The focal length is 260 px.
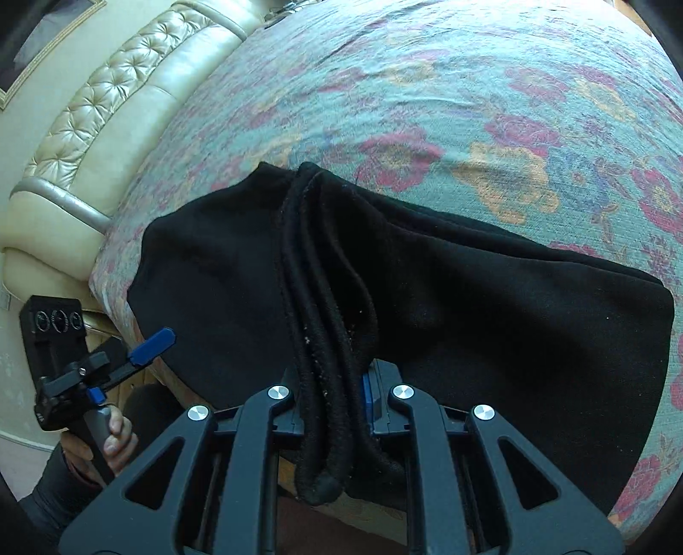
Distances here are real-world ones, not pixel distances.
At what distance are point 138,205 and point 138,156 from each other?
451 mm

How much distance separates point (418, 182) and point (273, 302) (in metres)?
0.154

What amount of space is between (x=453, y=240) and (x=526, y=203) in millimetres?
65

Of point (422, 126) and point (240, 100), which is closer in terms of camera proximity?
point (422, 126)

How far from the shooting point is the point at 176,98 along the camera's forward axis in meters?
0.819

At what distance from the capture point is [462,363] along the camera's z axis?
0.407ft

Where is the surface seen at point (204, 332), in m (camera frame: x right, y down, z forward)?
(-0.134, 0.053, 0.228)

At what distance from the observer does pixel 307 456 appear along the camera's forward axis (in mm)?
61

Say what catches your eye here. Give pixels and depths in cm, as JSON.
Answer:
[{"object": "pants", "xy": [470, 299], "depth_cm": 13.2}, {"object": "bed", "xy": [427, 86], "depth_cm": 21.5}]

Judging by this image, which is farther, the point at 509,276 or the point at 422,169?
the point at 422,169

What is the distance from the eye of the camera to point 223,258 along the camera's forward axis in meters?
0.265

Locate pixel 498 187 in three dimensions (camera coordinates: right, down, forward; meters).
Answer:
(0.115, -0.067, 0.157)

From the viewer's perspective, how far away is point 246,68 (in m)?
0.602

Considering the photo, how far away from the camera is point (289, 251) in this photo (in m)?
0.101

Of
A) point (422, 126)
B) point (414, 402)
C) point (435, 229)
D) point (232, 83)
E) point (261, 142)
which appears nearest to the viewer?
point (414, 402)

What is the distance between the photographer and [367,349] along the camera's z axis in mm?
95

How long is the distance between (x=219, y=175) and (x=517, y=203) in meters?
0.377

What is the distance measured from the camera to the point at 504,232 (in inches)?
5.77
